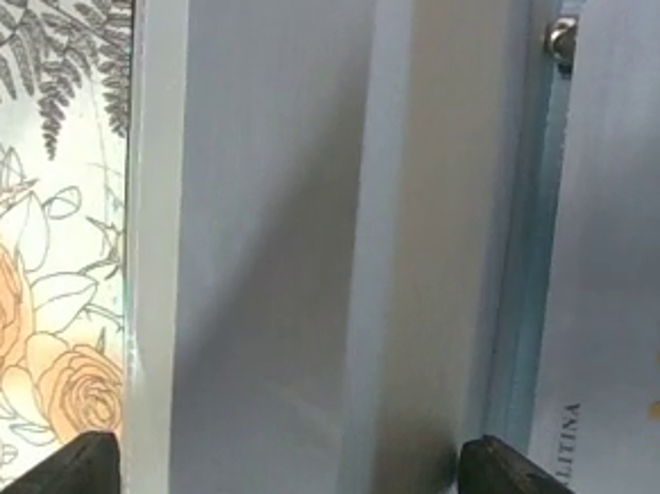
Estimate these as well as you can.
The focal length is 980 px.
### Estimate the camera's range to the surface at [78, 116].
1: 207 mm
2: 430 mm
1

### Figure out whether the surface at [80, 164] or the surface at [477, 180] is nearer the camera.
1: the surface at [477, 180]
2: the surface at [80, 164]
1

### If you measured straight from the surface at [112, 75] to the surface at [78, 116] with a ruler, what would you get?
12 mm.

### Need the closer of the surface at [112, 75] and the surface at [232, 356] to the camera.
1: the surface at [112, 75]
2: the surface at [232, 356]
2

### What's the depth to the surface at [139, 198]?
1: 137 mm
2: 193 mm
1

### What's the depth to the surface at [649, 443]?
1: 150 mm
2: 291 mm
1

